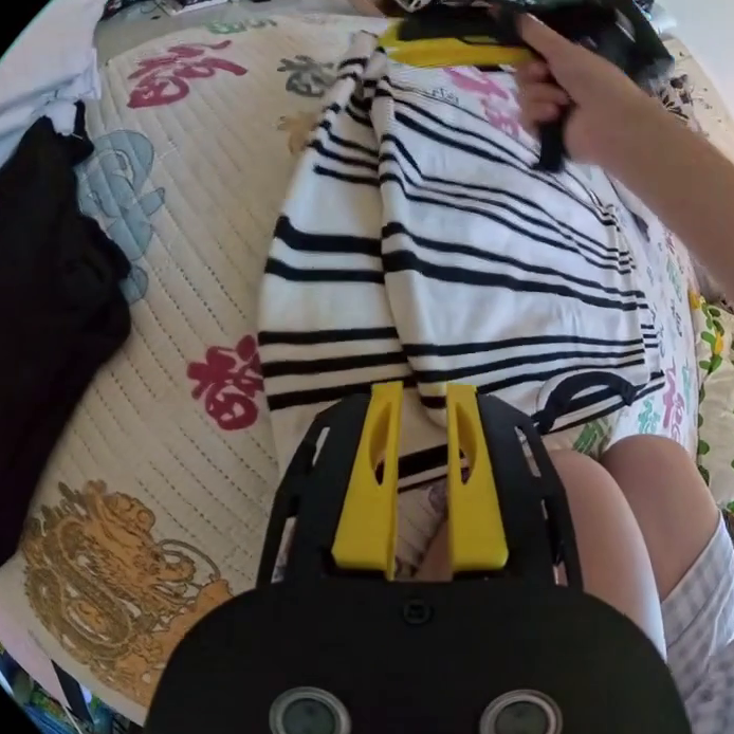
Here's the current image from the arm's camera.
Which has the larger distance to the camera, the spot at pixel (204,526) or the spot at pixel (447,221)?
The spot at pixel (447,221) is deeper.
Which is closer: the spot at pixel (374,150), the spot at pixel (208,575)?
Pretty sure it's the spot at pixel (208,575).
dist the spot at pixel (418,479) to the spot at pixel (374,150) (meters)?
I get 0.229 m.
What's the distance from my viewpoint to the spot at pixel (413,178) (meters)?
Roughly 0.192 m.
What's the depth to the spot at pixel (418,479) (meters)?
The camera is 0.170 m from the spot at pixel (418,479).
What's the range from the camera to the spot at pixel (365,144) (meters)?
Somewhere near 0.185 m.
